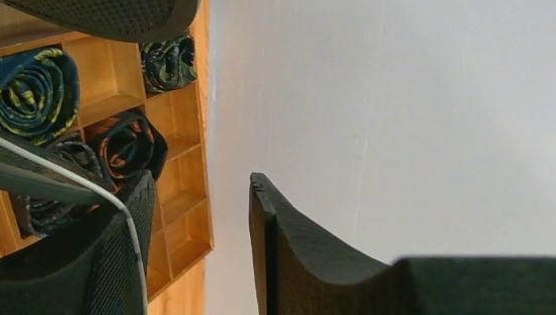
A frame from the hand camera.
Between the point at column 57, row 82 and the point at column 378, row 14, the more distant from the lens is the point at column 378, row 14.
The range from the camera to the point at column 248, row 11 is fifty-seven centimetres.
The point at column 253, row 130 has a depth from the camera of sixty-one centimetres.
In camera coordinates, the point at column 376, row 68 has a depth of fifty-one centimetres.
